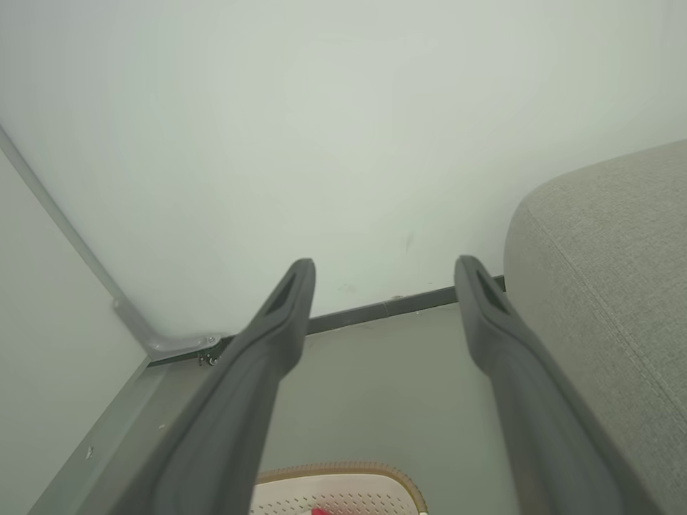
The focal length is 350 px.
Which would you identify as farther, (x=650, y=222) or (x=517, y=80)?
(x=517, y=80)

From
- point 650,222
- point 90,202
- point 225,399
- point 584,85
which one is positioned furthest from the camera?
point 90,202

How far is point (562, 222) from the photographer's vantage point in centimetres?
38.1

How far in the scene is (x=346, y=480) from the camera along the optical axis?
0.44 m

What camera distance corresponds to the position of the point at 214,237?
0.85m

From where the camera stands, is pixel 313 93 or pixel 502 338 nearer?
pixel 502 338

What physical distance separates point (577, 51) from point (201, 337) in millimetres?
1050

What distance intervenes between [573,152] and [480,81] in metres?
0.23

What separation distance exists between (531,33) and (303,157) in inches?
17.54

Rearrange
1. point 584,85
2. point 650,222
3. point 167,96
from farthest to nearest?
point 167,96, point 584,85, point 650,222

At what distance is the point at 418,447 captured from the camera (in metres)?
0.59

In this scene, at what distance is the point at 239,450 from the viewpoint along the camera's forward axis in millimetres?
64

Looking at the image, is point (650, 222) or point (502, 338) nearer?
point (502, 338)

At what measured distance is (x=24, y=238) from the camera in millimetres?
796

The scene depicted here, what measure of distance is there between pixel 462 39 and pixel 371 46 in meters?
0.15

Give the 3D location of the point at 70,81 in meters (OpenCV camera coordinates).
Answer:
(-0.524, -0.339, 0.721)

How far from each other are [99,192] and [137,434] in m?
0.58

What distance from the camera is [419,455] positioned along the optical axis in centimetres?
57.6

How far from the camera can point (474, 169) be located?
696mm

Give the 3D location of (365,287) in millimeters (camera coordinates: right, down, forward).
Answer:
(56, 73, 872)

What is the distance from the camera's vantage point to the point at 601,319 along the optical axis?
10.80 inches

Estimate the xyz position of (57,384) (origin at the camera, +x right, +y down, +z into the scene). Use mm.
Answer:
(-606, 269, 754)

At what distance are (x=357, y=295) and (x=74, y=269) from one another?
2.254ft
